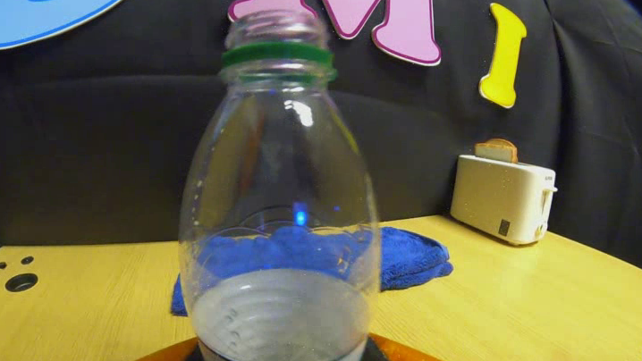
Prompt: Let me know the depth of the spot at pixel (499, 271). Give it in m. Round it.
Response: 0.34

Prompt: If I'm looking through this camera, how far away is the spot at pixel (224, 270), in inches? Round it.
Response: 3

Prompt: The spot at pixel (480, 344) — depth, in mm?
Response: 180

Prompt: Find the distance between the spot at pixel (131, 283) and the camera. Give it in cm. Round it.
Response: 22

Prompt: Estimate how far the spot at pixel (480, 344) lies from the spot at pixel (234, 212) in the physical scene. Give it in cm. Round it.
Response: 24

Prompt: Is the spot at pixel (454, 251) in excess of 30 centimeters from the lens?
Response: Yes.

